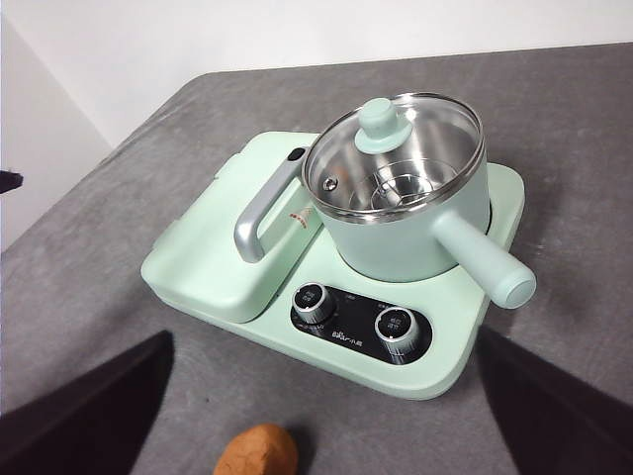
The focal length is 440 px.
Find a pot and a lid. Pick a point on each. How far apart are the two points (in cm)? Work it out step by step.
Pot: pixel (394, 175), depth: about 38.9 cm
Lid: pixel (401, 153), depth: about 38.4 cm
Offset in the image plane: about 1.9 cm
Depth offset = 38.9 - 38.4 = 0.5 cm
Distance = sqrt(offset in the image plane^2 + depth offset^2) = sqrt(1.9^2 + 0.5^2) = 2.0 cm
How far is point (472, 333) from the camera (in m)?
0.351
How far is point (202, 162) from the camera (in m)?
0.784
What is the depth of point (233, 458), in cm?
35.7
